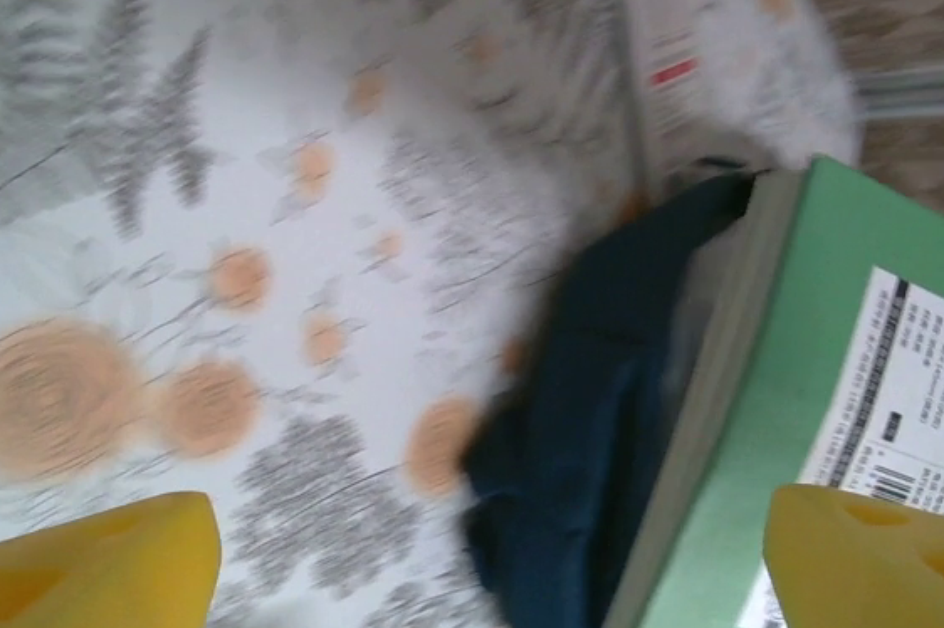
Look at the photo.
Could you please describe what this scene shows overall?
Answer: A light patterned surface with grey leafy prints and orange round shapes fills much of the view. On the right, a dark blue fabric item lies beside a green box-like or book-like object with a white printed label. Two yellow gripper fingers reach in from the lower corners.
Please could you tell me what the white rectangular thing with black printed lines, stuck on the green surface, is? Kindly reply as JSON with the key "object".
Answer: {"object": "barcode label"}
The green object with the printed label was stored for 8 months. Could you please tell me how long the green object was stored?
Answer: 8 months
Please check if the fingers are aligned to the white barcode label seen at column 904, row 397 within 3 centimetres. Write 1 for yes and 0 for no.
Answer: 0
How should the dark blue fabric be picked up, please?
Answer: Pinch a loose fold gently.
Identify whether the point seen at column 662, row 42 is left or right of the gripper in the image. Answer in a sentence.
Answer: It's right for the point seen at column 662, row 42.
